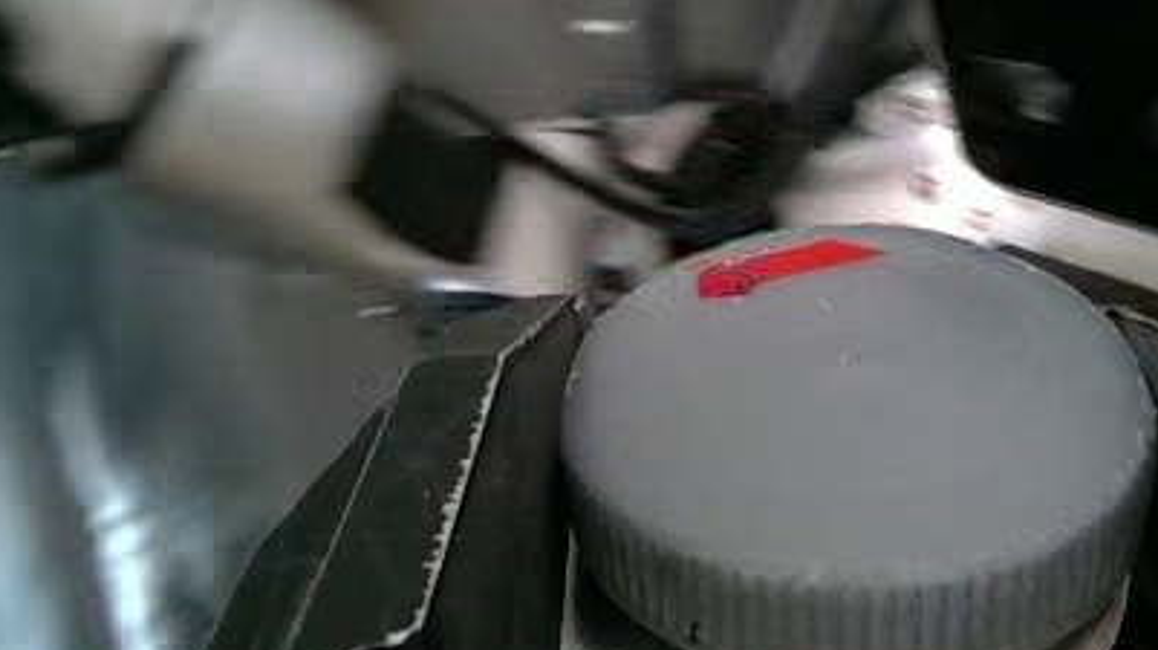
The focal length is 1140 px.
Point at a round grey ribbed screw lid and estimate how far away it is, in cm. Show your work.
Position in the image: (867, 472)
Edge pixels: (567, 456), (1147, 456)
Apparent size = 1147 - 567 = 580 px
Actual size ~ 4.1 cm
Distance from the camera = focal length * actual size / apparent size = 1140 * 4.1 / 580 = 8.1 cm
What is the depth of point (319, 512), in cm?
6.7
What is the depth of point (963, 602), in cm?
7.2
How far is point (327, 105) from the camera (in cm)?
26.4
